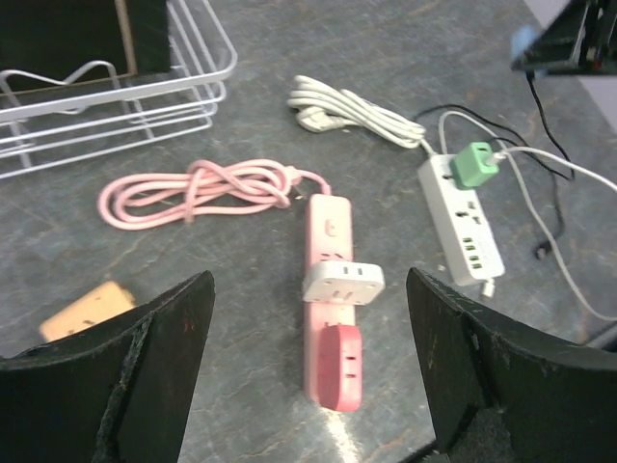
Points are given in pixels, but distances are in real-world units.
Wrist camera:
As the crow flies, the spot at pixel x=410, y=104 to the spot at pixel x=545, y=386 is 51.4 centimetres.
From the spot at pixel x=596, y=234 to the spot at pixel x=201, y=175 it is 54.4 centimetres.
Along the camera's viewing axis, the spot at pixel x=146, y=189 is 33.9 centimetres out.
